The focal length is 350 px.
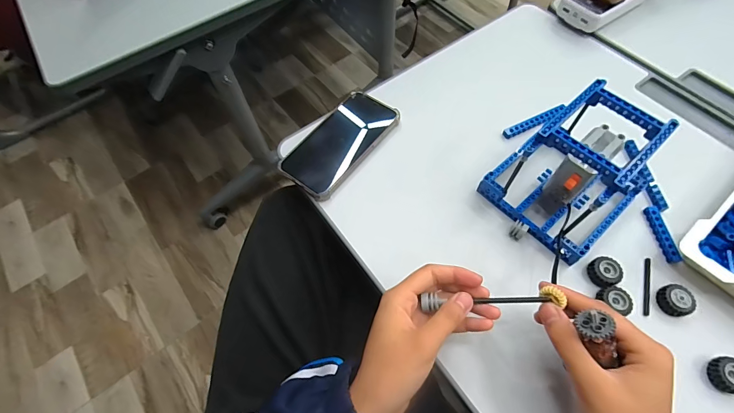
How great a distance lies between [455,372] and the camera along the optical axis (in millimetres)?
334

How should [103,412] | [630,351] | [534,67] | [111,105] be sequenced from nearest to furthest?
[630,351]
[534,67]
[103,412]
[111,105]

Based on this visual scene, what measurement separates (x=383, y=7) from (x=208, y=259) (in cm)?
90.6

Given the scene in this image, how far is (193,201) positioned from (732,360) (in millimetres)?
1315

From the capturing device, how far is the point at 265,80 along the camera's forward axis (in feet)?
4.666

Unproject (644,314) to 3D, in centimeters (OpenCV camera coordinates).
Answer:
(27.3, 10.5, 34.2)

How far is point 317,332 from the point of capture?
1.398 feet

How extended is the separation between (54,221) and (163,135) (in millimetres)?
441

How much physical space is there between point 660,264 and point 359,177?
0.337 metres

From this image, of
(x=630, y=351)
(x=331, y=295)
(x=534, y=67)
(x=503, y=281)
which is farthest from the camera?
(x=534, y=67)

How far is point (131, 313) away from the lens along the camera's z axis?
1008 millimetres

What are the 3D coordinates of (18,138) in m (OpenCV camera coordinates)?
(-1.286, -0.249, 1.288)

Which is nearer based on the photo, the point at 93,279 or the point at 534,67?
the point at 534,67

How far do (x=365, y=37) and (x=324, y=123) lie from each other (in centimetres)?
77.7

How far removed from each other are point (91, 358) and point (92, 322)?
0.325 feet

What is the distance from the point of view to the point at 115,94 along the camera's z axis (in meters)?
1.360

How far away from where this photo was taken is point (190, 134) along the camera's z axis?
4.331ft

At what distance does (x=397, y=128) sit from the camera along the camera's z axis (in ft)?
1.521

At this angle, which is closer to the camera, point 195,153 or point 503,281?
point 503,281

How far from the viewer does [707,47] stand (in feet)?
1.796

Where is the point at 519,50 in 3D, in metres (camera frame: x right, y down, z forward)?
(0.230, -0.235, 0.525)

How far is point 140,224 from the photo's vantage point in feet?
3.746

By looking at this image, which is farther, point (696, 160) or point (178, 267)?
point (178, 267)
